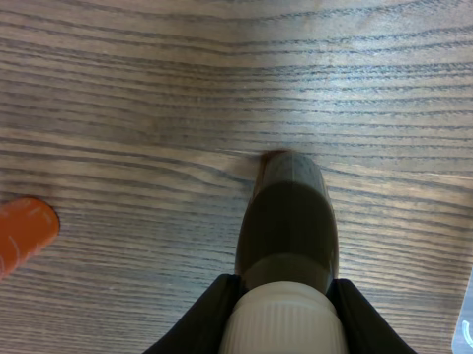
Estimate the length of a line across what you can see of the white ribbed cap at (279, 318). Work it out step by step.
Real size ≈ 2.4 cm
Edge pixels: (230, 318), (337, 318)
Size in pixels = 337 - 230 = 107 px
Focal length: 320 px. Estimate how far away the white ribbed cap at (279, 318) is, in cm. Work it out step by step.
Distance = focal length × real size / size in pixels = 320 × 2.4 / 107 = 7.2 cm
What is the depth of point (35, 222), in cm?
15.1
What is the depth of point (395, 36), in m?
0.15
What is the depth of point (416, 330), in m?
0.20
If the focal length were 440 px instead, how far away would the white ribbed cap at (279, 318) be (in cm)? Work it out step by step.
Distance = focal length × real size / size in pixels = 440 × 2.4 / 107 = 9.9 cm
